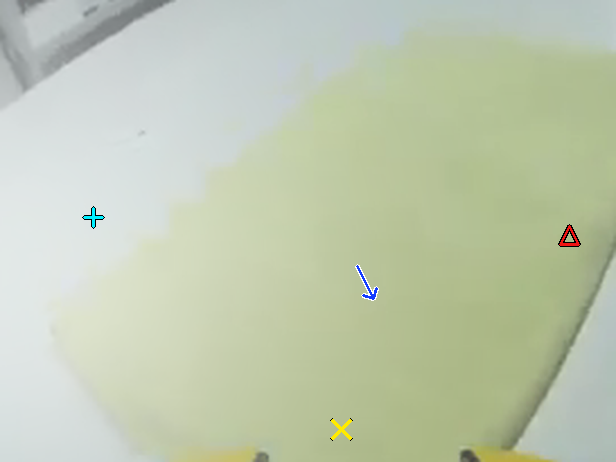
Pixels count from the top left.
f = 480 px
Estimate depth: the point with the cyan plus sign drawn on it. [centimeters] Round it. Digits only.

33

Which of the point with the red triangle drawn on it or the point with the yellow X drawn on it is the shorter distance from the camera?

point with the yellow X drawn on it

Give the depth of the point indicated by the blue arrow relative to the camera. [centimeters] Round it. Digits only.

20

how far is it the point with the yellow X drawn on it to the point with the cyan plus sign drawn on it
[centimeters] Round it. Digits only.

25

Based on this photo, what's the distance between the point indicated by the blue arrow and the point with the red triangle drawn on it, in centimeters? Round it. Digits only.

9

